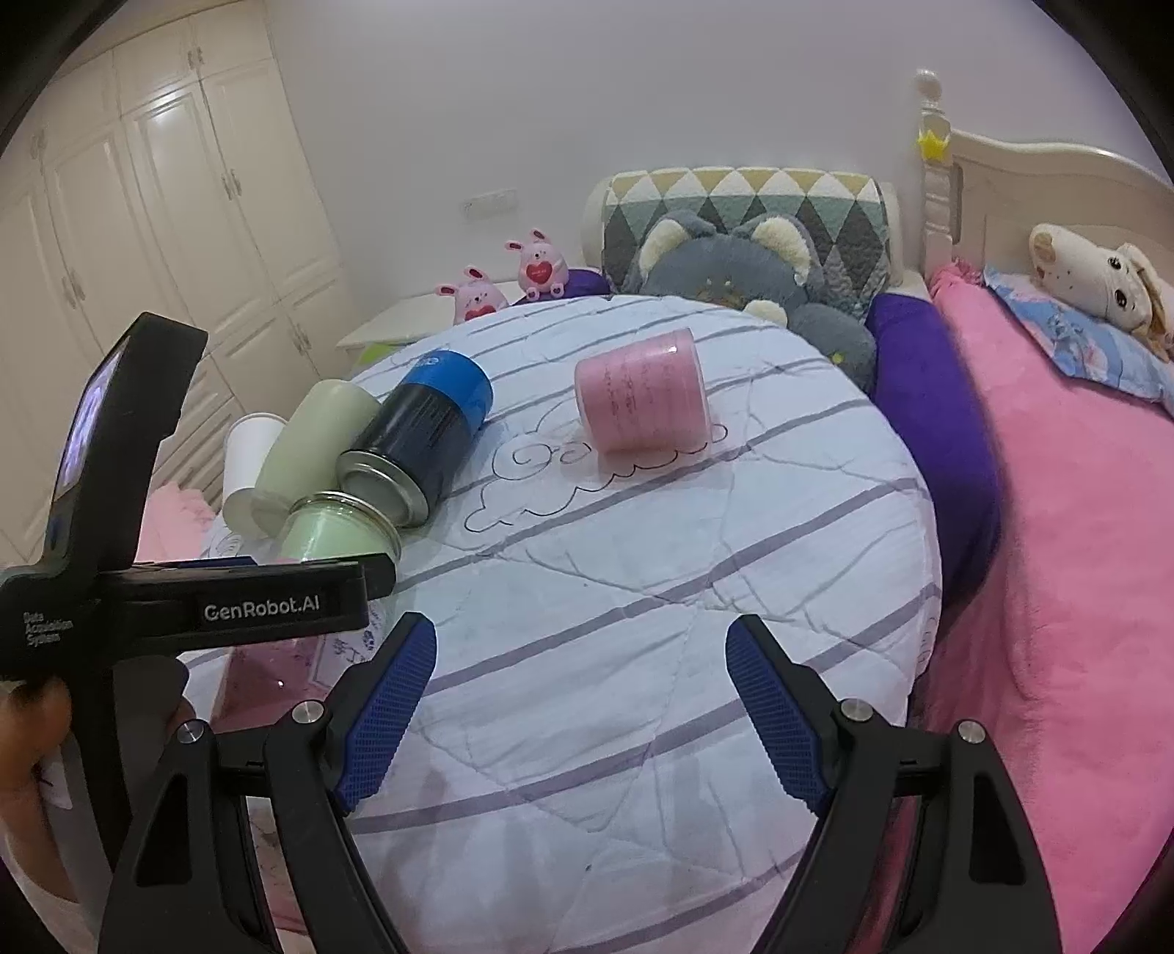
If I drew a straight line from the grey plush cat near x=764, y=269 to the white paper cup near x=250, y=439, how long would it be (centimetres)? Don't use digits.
Eighty-three centimetres

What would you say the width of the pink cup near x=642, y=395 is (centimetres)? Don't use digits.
Seven centimetres

